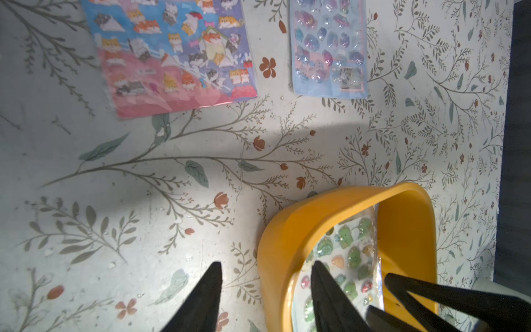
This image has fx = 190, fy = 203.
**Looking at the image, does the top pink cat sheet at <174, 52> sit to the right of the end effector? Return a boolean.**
False

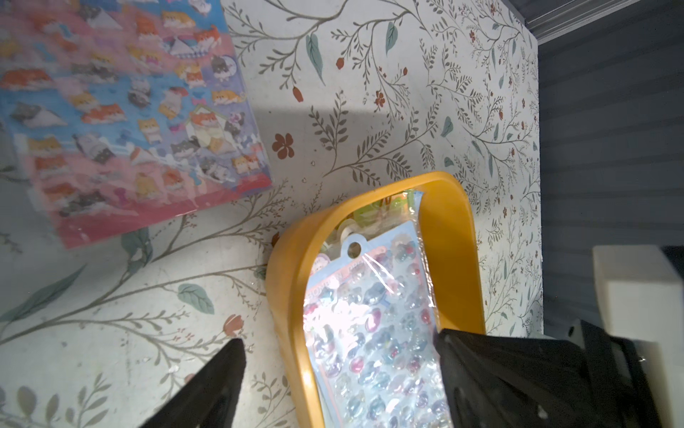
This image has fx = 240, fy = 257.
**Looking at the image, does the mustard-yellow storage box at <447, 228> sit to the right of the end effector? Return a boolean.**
True

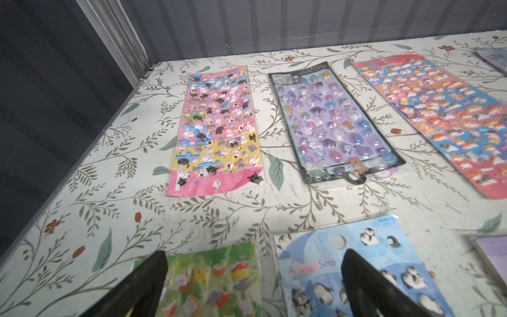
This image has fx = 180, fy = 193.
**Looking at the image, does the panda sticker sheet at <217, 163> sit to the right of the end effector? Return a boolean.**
False

